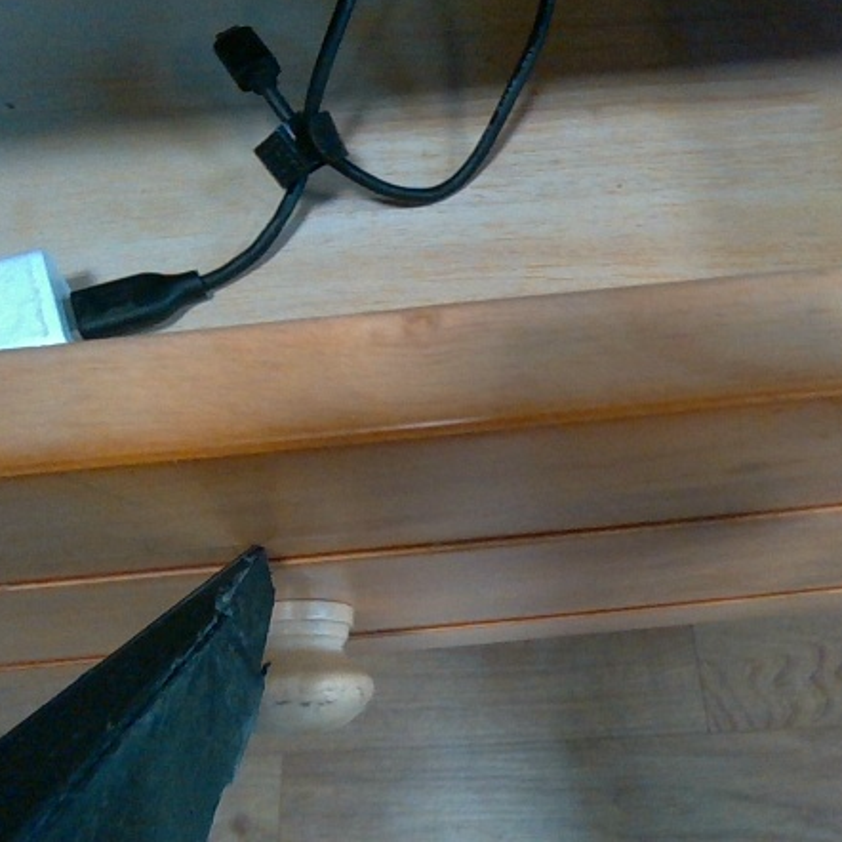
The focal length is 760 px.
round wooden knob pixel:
317,661
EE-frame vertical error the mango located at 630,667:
Not in view.
